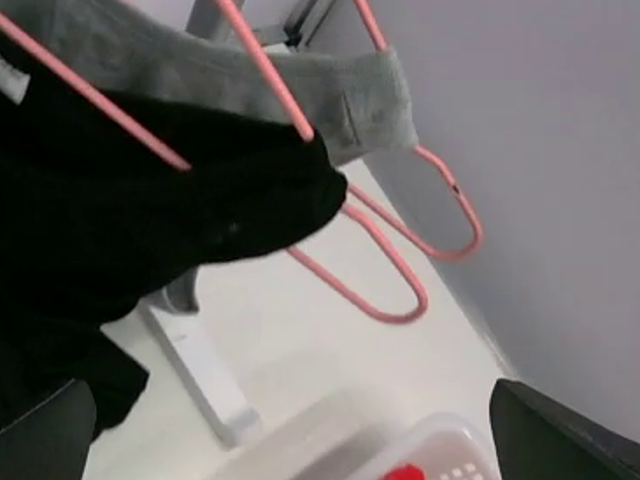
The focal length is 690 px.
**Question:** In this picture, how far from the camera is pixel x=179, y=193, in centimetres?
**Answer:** Roughly 28.1 cm from the viewpoint.

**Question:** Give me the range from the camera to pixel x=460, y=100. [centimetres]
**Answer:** 70.9 cm.

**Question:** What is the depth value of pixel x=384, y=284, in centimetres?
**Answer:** Close to 68.4 cm.

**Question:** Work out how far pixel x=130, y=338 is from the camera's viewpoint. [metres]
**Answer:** Its depth is about 0.538 m.

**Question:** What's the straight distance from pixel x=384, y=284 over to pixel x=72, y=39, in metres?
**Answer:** Looks like 0.419 m.

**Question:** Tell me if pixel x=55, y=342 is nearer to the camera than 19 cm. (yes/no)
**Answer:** no

